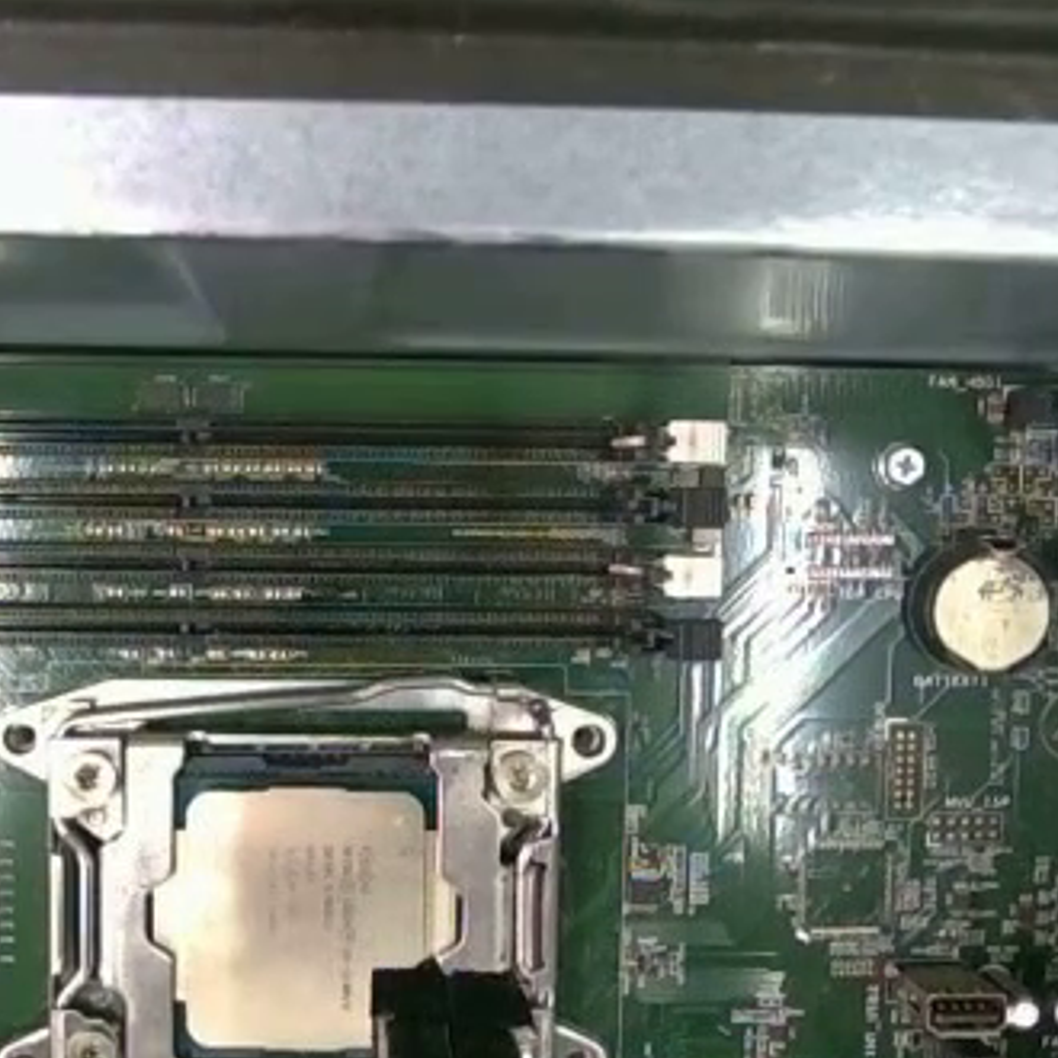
The coin battery at (985,607) has a width of 2.4 cm.
The vector from the metal-framed socket at (88,864) to the cpu at (312,912) has a length of 3.8 cm.
